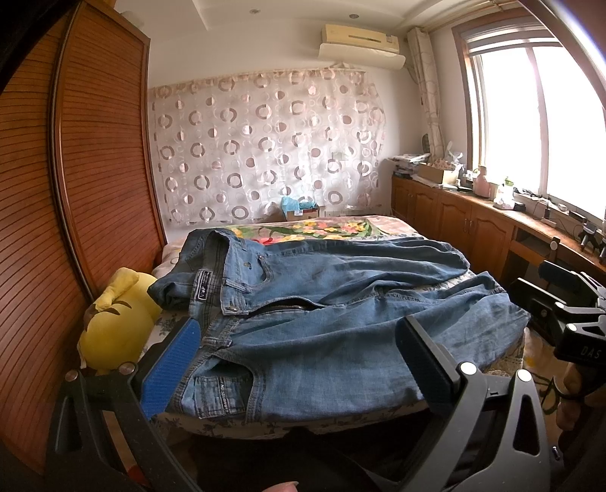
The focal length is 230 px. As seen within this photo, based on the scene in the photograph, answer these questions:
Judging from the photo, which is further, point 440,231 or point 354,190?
point 354,190

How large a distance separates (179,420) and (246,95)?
7.120 feet

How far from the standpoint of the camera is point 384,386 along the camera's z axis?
0.679 ft

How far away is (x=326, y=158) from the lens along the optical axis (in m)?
1.996

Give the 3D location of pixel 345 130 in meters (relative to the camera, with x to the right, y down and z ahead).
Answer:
(0.443, -1.141, 1.892)

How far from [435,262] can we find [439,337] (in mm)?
238

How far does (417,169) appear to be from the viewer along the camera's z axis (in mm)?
1810

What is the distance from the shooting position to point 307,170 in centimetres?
203.5

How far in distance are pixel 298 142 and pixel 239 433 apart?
2089 millimetres

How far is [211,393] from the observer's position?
0.679 ft

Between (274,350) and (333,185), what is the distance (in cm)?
204.1

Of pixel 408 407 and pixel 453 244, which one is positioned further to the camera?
pixel 453 244

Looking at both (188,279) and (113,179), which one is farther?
(113,179)

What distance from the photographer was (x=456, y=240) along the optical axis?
1.398 meters

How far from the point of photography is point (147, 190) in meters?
1.021

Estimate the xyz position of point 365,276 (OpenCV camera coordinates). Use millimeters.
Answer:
(123, 40, 410)

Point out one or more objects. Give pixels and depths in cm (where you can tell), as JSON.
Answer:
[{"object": "brown wardrobe", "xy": [57, 227]}, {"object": "yellow plush toy", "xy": [117, 326], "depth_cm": 40.2}]

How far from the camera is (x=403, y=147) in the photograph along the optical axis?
201.6cm
